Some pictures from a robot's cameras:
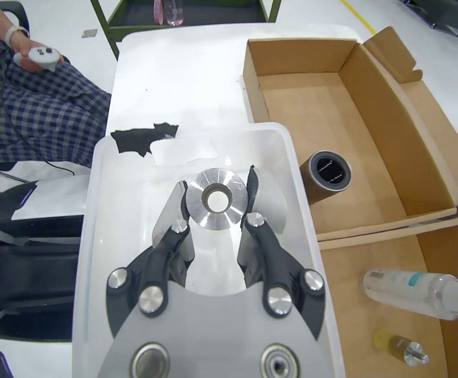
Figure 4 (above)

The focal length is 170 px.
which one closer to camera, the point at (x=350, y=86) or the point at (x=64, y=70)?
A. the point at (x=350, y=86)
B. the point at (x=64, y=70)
A.
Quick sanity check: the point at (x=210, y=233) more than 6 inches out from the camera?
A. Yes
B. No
A.
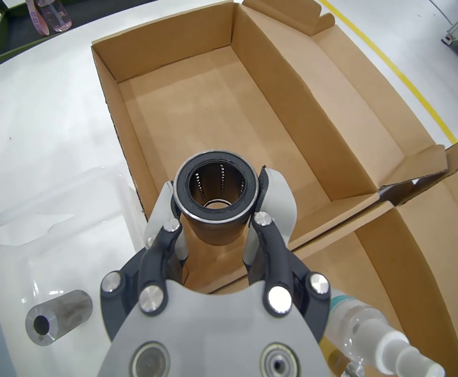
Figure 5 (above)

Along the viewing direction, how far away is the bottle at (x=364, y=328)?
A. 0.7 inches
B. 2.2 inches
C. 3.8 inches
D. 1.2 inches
C.
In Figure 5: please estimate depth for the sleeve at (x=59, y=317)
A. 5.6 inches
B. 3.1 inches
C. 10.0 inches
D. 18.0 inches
A.
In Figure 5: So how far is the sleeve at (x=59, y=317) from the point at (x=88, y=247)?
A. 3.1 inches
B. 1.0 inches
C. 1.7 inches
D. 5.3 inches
A.
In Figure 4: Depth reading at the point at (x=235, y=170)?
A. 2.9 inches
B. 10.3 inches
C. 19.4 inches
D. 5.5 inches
B.
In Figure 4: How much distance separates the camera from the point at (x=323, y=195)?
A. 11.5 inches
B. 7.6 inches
B.
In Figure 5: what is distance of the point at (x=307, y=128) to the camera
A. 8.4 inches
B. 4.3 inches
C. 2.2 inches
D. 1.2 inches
A.
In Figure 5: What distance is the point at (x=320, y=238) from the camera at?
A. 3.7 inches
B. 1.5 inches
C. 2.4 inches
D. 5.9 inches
D.
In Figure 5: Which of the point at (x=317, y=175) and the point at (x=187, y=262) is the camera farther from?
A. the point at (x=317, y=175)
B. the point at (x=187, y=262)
A.
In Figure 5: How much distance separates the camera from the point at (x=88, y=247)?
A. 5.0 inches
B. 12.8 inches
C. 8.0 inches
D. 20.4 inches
C.
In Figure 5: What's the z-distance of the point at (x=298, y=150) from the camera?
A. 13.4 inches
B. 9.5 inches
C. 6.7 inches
B.
